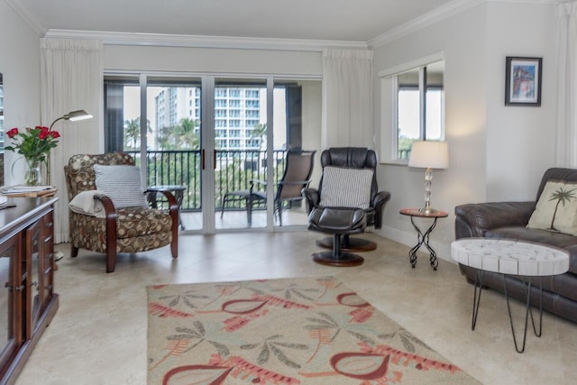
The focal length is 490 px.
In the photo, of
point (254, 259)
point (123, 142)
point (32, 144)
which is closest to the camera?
point (32, 144)

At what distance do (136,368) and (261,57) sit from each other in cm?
454

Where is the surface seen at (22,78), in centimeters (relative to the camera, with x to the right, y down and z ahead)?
(-254, -108, 462)

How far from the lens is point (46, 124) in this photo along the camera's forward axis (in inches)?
214

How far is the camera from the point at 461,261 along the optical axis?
2.57 meters

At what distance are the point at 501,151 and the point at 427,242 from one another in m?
1.01

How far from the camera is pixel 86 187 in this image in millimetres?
4688

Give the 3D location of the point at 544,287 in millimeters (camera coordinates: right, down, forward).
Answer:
(1548, 571, 2934)

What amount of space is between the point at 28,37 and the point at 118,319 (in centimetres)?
338

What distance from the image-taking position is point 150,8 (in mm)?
4605

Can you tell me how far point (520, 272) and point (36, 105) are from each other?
4969 mm

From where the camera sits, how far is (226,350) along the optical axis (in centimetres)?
250

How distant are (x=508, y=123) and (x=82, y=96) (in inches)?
176

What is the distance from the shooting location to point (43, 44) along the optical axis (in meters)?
5.39

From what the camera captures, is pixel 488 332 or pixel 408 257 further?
pixel 408 257

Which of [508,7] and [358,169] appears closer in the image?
[508,7]

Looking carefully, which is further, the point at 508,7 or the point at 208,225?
the point at 208,225

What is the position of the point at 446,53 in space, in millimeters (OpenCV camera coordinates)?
(1519, -1333, 4664)

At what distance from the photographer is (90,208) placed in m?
4.28

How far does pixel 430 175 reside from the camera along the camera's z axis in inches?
176

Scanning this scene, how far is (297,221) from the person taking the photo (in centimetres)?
639

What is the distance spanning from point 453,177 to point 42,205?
11.4ft

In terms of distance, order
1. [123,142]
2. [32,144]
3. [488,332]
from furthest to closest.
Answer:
[123,142] > [32,144] > [488,332]
